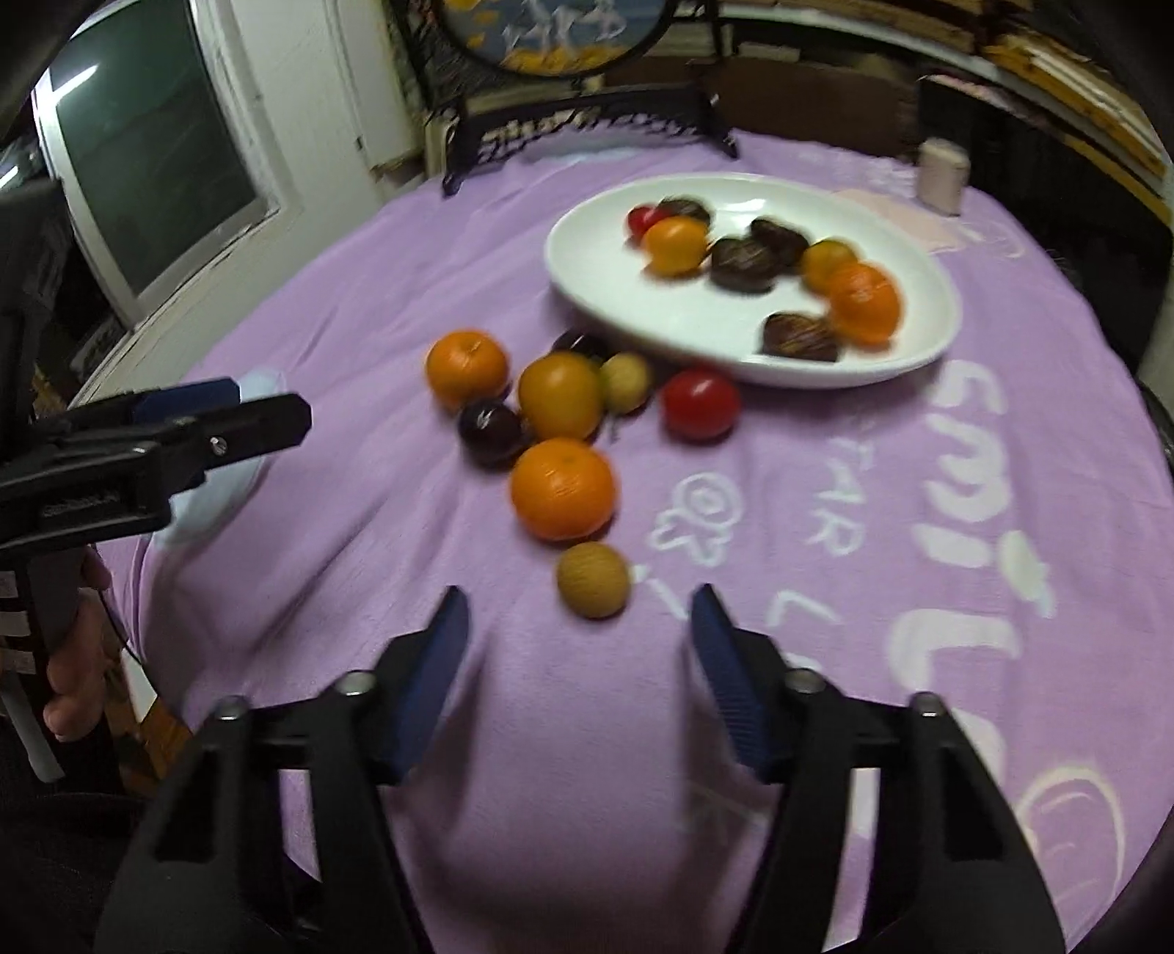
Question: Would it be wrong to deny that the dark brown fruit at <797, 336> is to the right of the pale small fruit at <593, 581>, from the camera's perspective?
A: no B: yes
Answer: B

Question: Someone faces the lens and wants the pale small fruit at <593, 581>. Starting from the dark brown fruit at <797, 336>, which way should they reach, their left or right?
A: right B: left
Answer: A

